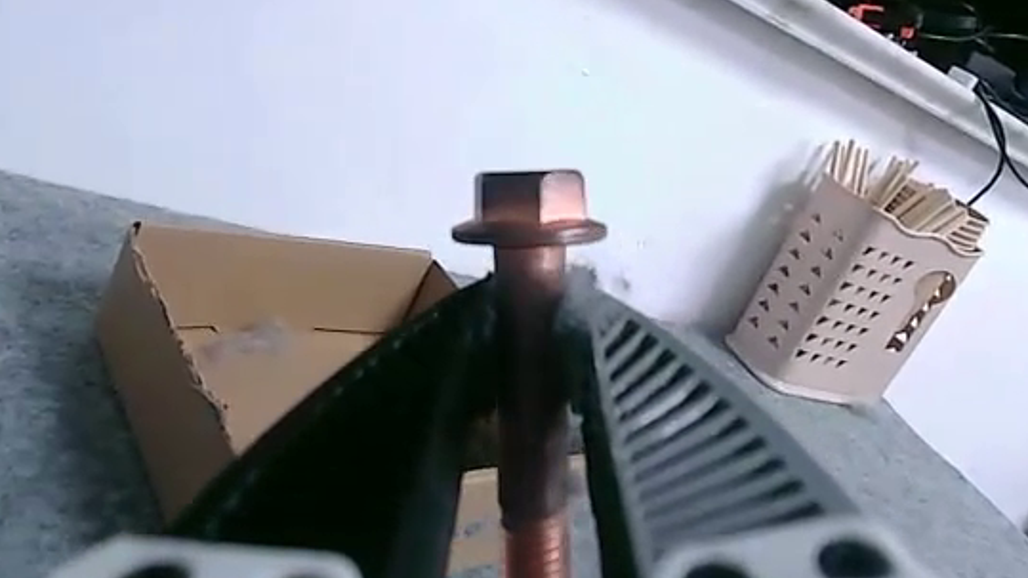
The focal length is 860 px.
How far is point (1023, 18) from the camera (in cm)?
112.4
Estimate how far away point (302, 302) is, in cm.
40.9
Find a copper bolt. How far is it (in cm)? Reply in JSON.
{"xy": [531, 214], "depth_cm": 11.9}
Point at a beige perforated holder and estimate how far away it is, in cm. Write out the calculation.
Position in the image: (853, 290)
Opposite edges: (798, 393), (897, 221)
Span in pixels = sqrt((897 - 798)**2 + (393 - 221)**2) = 198 px
True span ~ 15.5 cm
Depth = focal length * true span / span in pixels = 860 * 15.5 / 198 = 67.3 cm
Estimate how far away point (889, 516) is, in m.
0.55
